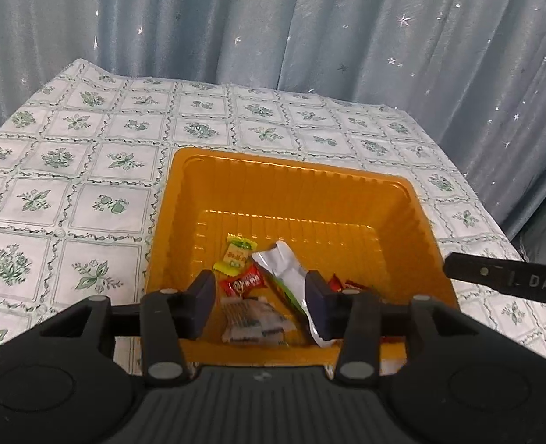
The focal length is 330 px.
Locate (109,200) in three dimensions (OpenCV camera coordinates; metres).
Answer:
(-0.182, -0.022, 0.334)

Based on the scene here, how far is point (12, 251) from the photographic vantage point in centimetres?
25.7

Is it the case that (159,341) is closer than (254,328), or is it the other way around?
(159,341)

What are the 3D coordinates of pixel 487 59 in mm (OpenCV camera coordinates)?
(612, -438, 688)

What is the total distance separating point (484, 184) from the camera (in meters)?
1.123

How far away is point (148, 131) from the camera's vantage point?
43.9 cm

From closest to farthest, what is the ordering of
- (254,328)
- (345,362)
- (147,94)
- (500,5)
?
(345,362), (254,328), (147,94), (500,5)

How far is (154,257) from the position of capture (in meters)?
0.235

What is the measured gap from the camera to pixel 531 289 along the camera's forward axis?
0.139 meters

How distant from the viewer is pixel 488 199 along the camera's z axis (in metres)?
1.149

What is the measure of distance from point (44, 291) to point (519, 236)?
159.2cm

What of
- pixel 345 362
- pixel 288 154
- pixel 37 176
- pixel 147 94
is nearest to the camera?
pixel 345 362

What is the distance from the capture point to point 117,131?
1.388ft

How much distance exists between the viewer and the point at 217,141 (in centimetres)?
45.9

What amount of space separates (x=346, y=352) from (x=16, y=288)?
1.015 ft

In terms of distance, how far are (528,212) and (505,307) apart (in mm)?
1074

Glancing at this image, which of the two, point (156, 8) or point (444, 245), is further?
point (156, 8)

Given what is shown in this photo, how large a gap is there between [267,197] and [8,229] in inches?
11.66

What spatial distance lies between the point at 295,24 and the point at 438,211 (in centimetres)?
44.1

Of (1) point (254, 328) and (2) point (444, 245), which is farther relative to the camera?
(2) point (444, 245)

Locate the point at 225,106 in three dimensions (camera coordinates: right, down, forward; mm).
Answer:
(-83, -200, 541)

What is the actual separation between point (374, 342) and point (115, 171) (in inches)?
14.92

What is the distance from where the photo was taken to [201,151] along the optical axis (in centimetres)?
32.4
